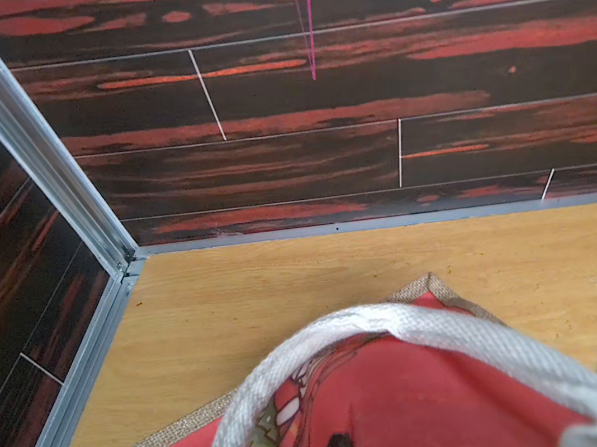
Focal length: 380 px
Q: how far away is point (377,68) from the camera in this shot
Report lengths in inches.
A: Depth: 17 in.
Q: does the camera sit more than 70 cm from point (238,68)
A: no
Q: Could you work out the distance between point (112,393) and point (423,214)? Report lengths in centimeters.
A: About 46 cm, straight-line.
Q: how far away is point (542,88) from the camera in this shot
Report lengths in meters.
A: Around 0.42 m.
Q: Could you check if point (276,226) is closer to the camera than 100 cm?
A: yes
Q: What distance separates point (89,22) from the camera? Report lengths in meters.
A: It's roughly 0.42 m from the lens.
